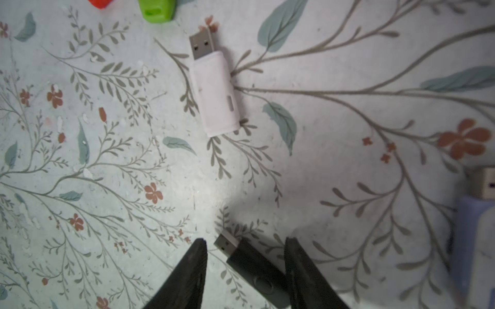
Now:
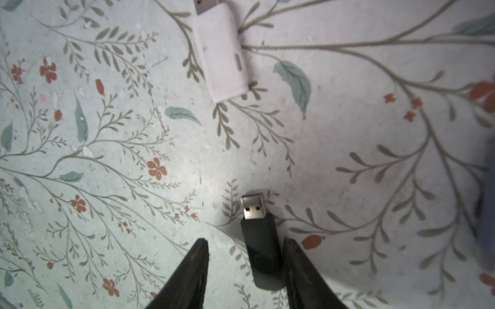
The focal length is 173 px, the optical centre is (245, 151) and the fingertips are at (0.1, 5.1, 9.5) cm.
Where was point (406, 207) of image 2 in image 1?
[385, 241]
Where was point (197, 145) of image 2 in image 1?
[192, 173]
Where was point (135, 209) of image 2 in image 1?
[131, 229]
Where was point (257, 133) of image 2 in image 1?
[248, 165]
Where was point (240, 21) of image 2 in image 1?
[233, 65]
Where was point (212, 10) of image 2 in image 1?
[208, 57]
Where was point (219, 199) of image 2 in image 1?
[211, 224]
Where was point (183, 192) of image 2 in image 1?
[178, 216]
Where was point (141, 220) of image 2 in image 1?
[137, 241]
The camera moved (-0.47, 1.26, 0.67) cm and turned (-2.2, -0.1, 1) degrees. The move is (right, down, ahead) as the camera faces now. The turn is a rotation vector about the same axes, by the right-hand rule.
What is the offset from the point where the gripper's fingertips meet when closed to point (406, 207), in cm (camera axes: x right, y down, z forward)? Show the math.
In image 1: (385, 241)
Lens distortion: small, but non-square pixels can throw off triangulation
Depth ≈ 7.9 cm
Right of the camera ≈ 7.4 cm
Down from the camera ≈ 2.4 cm
Offset = (right, down, depth) - fingertips = (7.4, 2.4, 7.9) - (0.1, 5.1, 9.5) = (7.3, -2.7, -1.6) cm
Is that point where the fingertips would close? no
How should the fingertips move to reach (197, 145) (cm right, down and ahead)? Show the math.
In image 1: (192, 173)
Lens distortion: small, but non-square pixels can throw off triangulation
Depth ≈ 10.3 cm
Right of the camera = (x - centre x) × depth / focal length = (197 - 245) × 10.3 / 173 = -2.9 cm
Down from the camera = (y - centre y) × depth / focal length = (145 - 151) × 10.3 / 173 = -0.4 cm
Offset = (right, down, depth) - fingertips = (-2.9, -0.4, 10.3) - (0.1, 5.1, 9.5) = (-3.0, -5.5, 0.8) cm
Is that point where the fingertips would close? no
